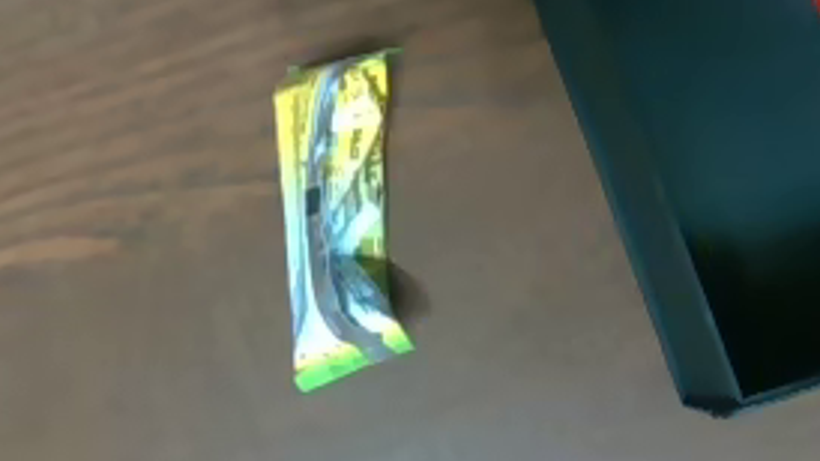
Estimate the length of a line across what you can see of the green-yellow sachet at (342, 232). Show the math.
True span ≈ 11.5 cm
Edges: (334, 60), (350, 371)
Apparent span = √((350 - 334)² + (371 - 60)²) = 311 px
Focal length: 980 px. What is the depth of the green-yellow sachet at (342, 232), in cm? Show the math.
Depth = focal length · true span / apparent span = 980 · 11.5 / 311 = 36.2 cm
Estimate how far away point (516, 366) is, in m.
0.361
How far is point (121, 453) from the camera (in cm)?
39.9
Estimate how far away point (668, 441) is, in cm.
34.7
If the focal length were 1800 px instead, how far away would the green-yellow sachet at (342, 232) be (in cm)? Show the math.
Depth = focal length · true span / apparent span = 1800 · 11.5 / 311 = 66.6 cm
